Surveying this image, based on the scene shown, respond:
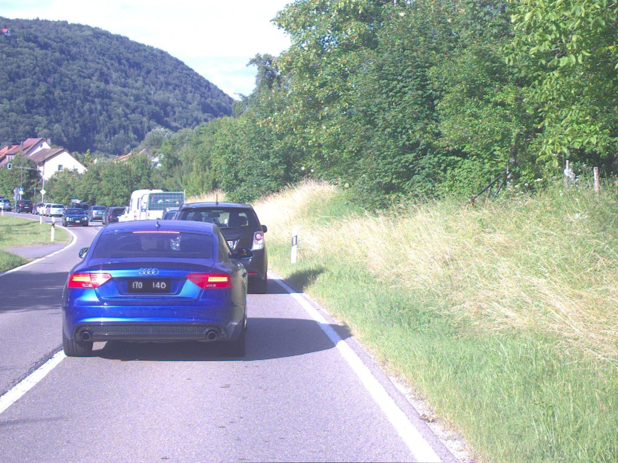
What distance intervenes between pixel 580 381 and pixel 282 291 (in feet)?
46.3

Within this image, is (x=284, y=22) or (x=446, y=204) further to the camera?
(x=284, y=22)

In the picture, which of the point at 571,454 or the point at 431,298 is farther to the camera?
the point at 431,298

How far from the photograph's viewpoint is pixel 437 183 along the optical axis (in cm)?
4066

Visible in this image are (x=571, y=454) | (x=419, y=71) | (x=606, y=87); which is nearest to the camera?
(x=571, y=454)

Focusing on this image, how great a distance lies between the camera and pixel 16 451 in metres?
8.38

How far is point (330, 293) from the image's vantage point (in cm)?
2235

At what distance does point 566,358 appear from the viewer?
11176 mm

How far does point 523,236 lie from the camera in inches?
969

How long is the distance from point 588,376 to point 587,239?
10.3 meters

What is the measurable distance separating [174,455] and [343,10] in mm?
39733

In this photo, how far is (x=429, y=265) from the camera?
73.3 feet

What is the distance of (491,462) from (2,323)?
34.3ft

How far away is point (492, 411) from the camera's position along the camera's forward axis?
9348mm

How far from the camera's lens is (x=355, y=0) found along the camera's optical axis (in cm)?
4606

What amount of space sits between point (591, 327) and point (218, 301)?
3442 mm

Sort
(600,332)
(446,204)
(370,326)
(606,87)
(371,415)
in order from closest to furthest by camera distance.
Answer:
1. (371,415)
2. (600,332)
3. (370,326)
4. (606,87)
5. (446,204)

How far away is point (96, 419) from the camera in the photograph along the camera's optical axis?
9.53 m

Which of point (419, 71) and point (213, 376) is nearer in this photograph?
point (213, 376)

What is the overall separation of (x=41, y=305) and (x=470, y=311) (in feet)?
22.6

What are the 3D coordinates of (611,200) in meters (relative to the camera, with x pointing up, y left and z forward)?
(0.51, -5.10, 22.26)

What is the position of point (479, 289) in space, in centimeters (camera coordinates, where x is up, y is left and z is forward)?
(-74, -218, 1691)

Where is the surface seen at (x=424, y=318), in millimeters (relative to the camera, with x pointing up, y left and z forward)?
(-1090, -1450, 16567)
